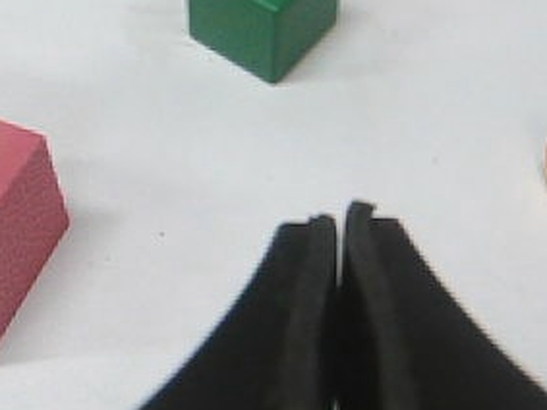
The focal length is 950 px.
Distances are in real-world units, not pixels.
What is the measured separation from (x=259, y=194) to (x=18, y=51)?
0.12m

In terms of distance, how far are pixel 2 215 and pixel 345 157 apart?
0.14m

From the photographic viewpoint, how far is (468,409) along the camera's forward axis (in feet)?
0.24

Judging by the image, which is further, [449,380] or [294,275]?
[294,275]

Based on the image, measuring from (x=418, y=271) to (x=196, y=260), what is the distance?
26.8 cm

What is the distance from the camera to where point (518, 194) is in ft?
1.24

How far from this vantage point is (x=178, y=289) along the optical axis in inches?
13.99

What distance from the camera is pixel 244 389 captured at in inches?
3.06

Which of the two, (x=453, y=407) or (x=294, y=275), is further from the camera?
(x=294, y=275)

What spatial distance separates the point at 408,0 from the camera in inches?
16.71

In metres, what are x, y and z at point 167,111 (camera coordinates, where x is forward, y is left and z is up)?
(0.394, 0.044, 0.039)

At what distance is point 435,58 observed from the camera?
408 millimetres

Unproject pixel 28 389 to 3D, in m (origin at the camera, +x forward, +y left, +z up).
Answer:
(0.338, 0.081, -0.060)

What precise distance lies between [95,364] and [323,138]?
0.401ft

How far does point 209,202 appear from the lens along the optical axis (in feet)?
1.23

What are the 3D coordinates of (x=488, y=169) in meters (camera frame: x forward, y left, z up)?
(0.381, -0.086, 0.014)

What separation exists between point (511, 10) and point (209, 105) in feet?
0.48

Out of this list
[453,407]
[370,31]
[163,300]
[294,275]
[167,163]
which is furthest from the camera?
[370,31]

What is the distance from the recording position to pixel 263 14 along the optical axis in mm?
363

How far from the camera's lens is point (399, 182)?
0.38m

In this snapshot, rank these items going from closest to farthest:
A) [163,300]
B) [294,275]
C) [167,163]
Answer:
[294,275], [163,300], [167,163]

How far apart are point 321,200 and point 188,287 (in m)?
0.06

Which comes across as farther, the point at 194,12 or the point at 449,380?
the point at 194,12
